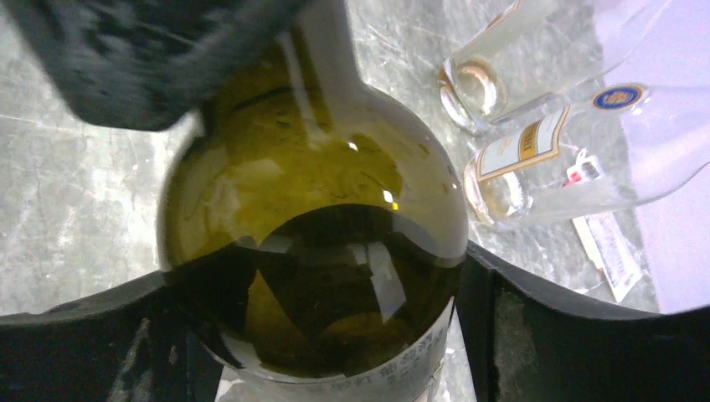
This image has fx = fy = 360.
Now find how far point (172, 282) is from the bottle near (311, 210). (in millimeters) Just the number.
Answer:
43
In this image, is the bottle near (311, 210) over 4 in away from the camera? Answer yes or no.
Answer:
No.
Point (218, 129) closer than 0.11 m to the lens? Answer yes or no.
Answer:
Yes.
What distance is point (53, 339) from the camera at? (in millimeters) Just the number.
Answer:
56
